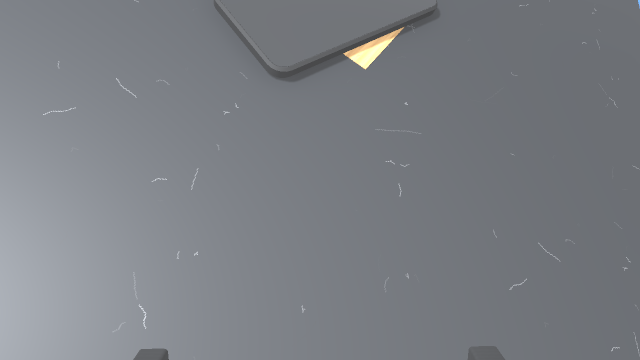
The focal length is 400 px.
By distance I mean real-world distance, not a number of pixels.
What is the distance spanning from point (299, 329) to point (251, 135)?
0.313 ft

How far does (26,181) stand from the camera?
0.163 meters

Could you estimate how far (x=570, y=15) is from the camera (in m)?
0.329

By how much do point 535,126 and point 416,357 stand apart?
171mm

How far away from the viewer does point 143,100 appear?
19.3 centimetres

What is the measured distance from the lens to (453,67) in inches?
10.33

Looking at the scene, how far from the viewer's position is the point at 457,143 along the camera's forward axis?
233 mm

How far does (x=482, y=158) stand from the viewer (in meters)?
0.232

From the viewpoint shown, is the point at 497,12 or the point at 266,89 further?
the point at 497,12

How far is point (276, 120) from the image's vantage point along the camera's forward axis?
8.18 inches

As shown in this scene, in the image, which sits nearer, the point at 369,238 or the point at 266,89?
the point at 369,238

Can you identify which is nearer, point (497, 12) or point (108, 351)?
point (108, 351)

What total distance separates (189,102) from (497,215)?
0.174 metres

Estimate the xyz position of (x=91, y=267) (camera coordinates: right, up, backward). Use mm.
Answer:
(-89, -34, -155)

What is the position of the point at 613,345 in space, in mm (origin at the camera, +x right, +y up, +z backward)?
(147, -83, -197)

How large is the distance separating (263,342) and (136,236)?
6.8 cm

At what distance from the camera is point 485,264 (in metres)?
0.200
